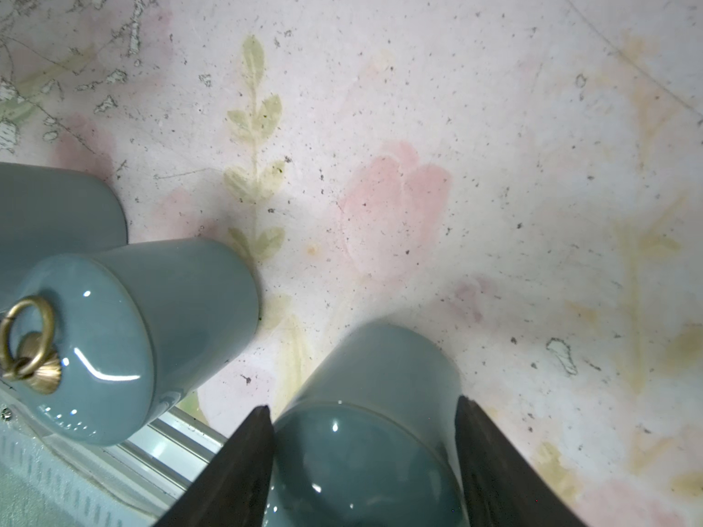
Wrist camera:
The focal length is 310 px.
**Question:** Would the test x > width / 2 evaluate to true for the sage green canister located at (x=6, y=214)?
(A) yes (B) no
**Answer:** B

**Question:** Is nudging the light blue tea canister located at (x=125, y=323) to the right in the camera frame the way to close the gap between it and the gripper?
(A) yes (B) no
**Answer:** A

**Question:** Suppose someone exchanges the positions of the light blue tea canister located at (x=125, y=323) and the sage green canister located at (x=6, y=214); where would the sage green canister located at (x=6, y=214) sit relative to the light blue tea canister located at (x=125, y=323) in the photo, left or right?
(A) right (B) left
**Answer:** A

